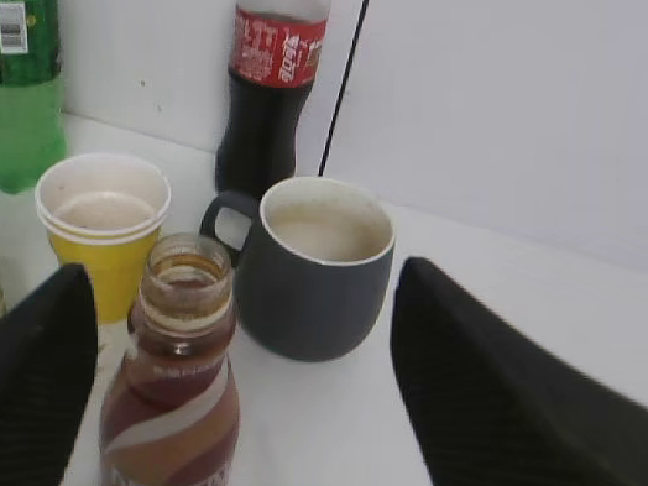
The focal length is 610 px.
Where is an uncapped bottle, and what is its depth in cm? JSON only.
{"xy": [172, 406], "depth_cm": 20.7}
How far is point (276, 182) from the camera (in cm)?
44.2
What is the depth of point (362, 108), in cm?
45.7
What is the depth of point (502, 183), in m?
0.459
